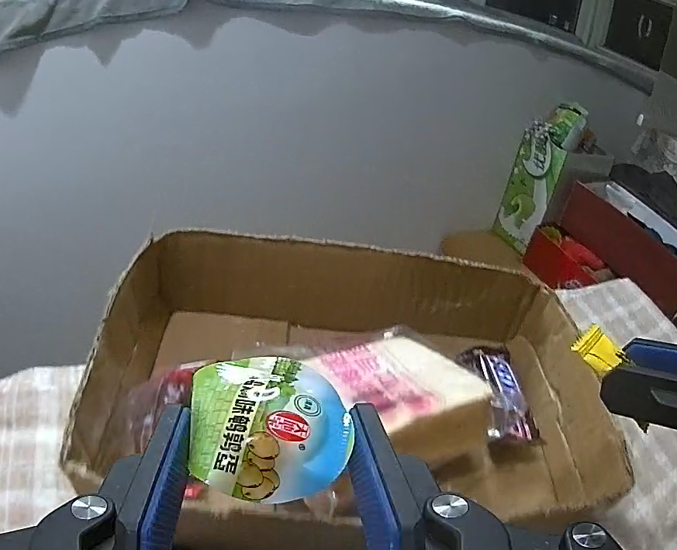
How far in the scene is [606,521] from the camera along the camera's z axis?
231 millimetres

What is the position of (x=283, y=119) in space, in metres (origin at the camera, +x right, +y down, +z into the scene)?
(-0.074, -0.223, 0.654)

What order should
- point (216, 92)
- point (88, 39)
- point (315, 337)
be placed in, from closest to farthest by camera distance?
point (315, 337) < point (88, 39) < point (216, 92)

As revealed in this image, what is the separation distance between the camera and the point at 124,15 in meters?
0.466

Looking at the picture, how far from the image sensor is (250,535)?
0.538ft

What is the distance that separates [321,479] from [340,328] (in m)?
0.215

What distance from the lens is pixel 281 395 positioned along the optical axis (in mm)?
113

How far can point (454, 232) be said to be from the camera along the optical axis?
3.178 feet

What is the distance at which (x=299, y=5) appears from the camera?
1.832 feet

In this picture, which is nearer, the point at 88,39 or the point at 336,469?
the point at 336,469

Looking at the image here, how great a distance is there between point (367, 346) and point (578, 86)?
92.0 cm

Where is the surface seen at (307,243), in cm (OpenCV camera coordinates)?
(-1.9, -1.9, 28.8)

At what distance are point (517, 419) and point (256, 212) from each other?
553mm

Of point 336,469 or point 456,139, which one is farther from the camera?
point 456,139

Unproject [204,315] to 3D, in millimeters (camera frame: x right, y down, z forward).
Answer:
(-87, 26, 302)

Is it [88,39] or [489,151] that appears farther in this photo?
[489,151]

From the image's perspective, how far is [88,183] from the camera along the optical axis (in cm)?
57.3

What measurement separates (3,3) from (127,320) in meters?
0.464

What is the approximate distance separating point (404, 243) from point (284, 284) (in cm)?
64.1

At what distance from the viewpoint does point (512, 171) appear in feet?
3.059

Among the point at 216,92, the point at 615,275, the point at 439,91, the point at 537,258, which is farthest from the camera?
the point at 537,258

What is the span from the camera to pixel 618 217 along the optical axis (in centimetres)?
78.0

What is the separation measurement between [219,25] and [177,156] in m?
0.189
